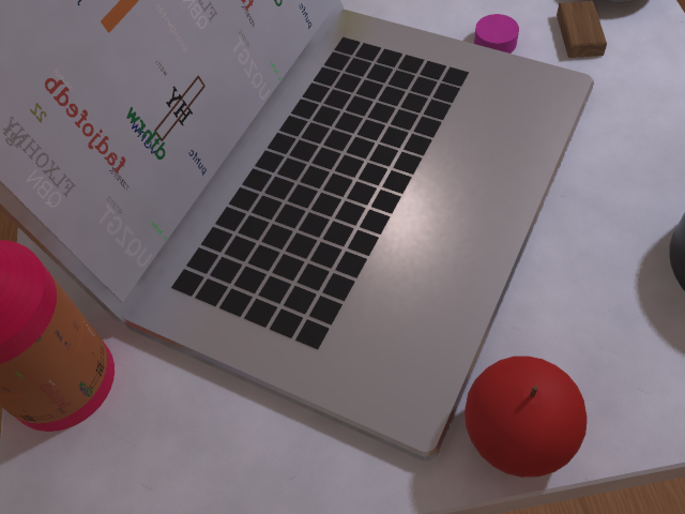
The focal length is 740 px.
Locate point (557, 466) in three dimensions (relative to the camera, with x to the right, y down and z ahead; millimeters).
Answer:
(114, 111, 392)

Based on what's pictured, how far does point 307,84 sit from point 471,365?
0.883 ft

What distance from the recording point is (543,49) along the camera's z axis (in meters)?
0.610

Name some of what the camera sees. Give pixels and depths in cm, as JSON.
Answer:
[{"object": "block", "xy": [581, 29], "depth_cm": 59.9}, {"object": "laptop", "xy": [285, 189], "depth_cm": 53.4}, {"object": "cap", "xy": [497, 32], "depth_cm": 60.3}]

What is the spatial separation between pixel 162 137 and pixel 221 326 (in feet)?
0.432

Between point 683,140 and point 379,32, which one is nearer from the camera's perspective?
point 683,140

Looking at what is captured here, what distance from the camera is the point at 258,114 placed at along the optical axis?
56.7cm

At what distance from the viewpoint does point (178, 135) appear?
504 millimetres

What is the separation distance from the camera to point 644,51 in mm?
600

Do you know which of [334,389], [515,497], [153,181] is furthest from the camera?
[153,181]

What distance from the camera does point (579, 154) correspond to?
0.548 meters

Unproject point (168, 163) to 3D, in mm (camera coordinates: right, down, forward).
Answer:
(-118, -63, 500)

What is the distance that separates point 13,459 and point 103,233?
0.487 feet

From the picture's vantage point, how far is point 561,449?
1.264 ft

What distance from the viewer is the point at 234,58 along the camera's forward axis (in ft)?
1.765

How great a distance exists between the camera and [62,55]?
42.4 centimetres

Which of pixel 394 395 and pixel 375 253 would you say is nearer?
pixel 394 395

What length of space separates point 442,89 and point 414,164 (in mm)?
78
